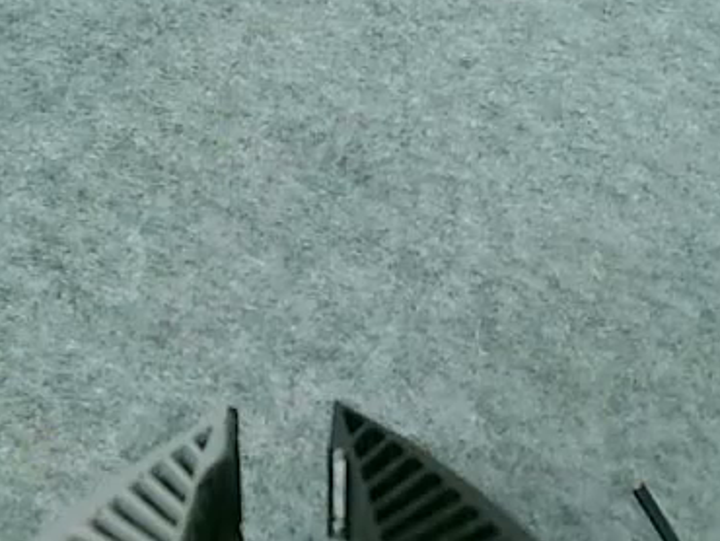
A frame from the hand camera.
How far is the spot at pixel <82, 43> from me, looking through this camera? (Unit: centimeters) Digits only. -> 26.8
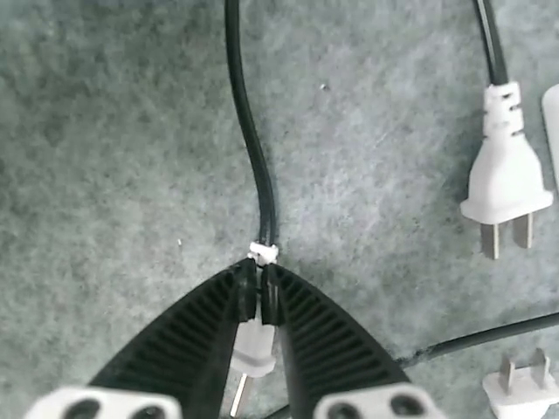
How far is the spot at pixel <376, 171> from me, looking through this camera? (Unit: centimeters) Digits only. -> 12.2
